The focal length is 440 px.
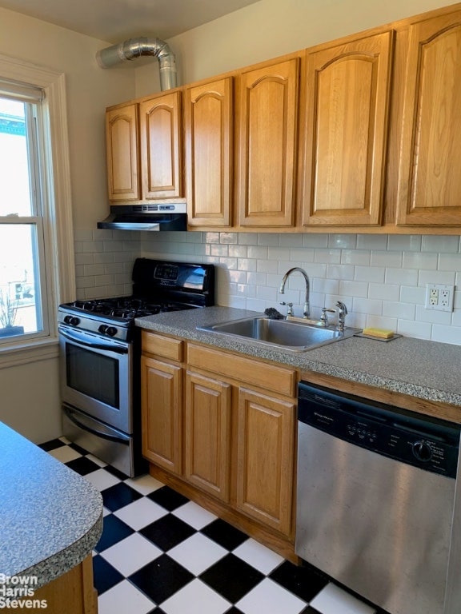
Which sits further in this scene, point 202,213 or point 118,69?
point 118,69

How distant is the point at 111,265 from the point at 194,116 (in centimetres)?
129

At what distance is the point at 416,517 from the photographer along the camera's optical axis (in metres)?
1.47

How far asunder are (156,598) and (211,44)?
2.91m

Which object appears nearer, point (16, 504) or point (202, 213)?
point (16, 504)

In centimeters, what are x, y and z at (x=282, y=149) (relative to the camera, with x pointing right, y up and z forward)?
(24, 75, 209)

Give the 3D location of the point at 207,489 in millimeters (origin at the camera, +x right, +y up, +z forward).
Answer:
(-115, -919, 2221)

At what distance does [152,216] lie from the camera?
2.75 metres

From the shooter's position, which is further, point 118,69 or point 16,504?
point 118,69

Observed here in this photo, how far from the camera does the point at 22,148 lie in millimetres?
2766

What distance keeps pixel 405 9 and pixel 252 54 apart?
862 mm

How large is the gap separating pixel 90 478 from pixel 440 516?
6.25 ft

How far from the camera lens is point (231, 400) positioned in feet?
6.80

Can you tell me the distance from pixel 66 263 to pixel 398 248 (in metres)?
2.07

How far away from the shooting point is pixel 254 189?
7.34 feet

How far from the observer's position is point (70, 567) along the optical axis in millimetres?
721

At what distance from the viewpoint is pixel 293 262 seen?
98.8 inches

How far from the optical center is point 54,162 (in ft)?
9.25

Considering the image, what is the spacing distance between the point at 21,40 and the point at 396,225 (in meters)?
2.42

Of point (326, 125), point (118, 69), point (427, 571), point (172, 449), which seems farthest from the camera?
point (118, 69)

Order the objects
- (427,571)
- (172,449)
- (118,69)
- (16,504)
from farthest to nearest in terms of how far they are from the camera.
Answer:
1. (118,69)
2. (172,449)
3. (427,571)
4. (16,504)

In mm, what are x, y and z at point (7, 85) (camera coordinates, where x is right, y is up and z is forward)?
(-1313, 1304, 2604)

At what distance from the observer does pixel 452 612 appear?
142 cm
